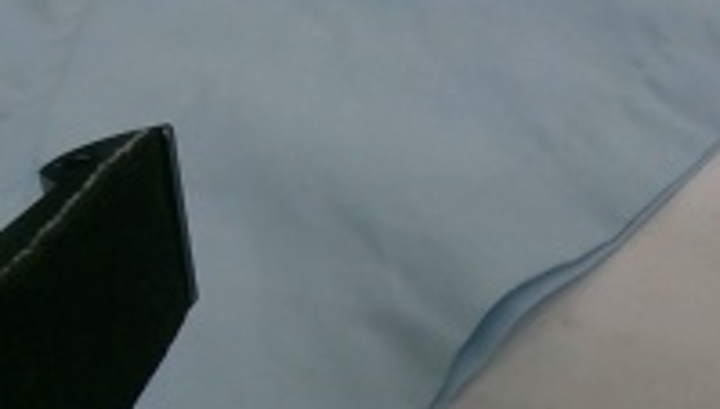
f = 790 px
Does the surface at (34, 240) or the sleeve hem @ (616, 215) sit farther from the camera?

the sleeve hem @ (616, 215)

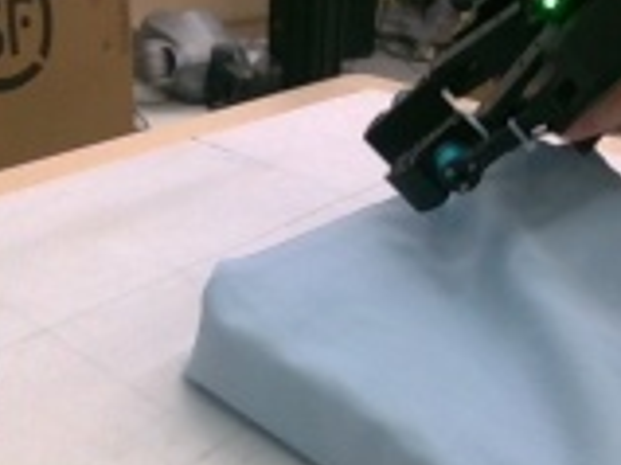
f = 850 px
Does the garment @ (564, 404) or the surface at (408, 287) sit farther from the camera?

the surface at (408, 287)

